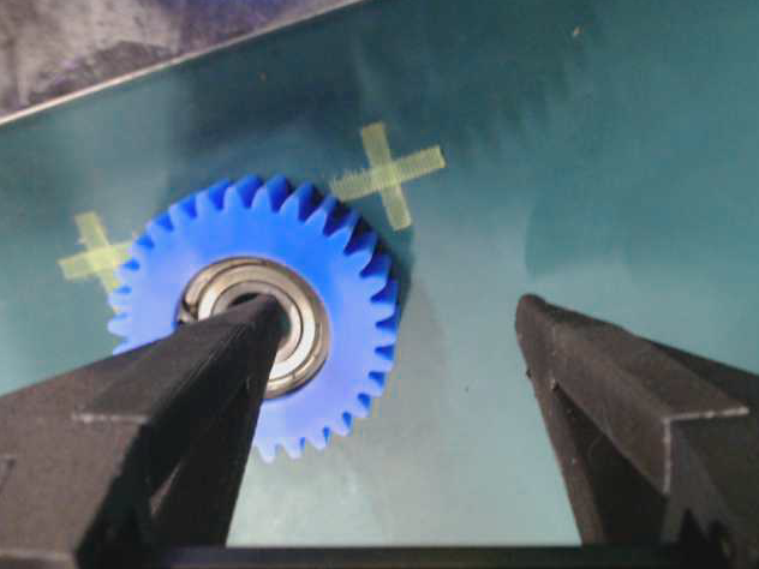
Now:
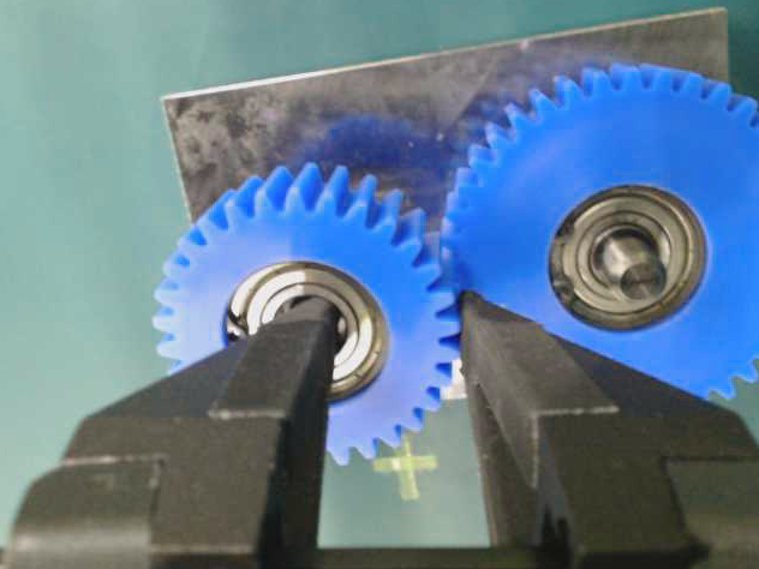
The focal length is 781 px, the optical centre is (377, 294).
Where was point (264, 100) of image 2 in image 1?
out of view
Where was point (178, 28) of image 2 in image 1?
out of view
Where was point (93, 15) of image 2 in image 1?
out of view
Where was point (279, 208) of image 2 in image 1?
moved
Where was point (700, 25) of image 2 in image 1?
out of view
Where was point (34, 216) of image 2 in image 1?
out of view
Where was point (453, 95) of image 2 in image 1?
out of view
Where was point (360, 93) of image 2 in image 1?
out of view
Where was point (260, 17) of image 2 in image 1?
out of view
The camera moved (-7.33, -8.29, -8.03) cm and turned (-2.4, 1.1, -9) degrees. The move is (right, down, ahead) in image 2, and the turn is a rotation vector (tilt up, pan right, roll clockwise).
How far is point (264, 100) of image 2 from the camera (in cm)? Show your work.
Match in image 1: out of view, so can't triangulate
Depth ≈ 20.7 cm
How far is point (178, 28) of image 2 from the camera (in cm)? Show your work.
Match in image 1: out of view, so can't triangulate
Depth ≈ 21.8 cm
